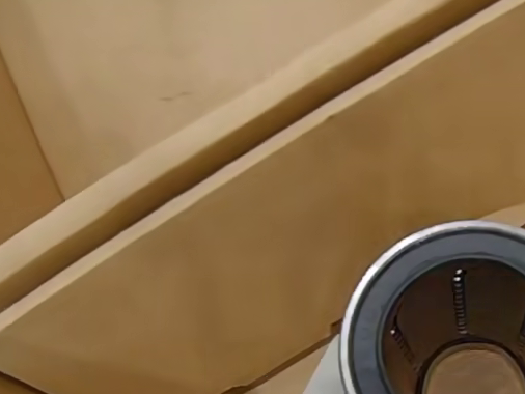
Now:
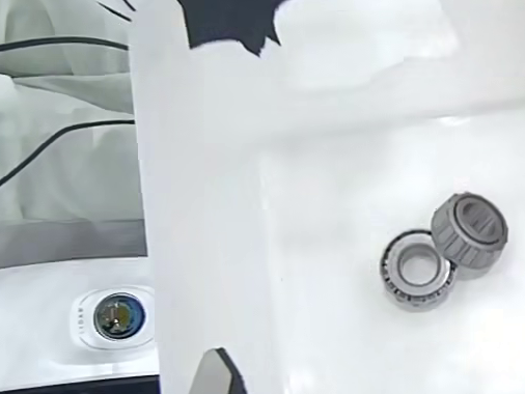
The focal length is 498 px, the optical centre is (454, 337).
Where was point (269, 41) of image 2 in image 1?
out of view
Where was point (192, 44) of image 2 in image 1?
out of view
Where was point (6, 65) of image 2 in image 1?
out of view
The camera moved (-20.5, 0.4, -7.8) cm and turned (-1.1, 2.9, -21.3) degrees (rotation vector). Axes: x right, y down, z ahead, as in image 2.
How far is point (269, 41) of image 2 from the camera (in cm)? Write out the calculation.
In image 1: out of view, so can't triangulate
Estimated depth ≈ 19.6 cm
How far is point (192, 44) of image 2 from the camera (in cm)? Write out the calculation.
In image 1: out of view, so can't triangulate
Estimated depth ≈ 18.9 cm
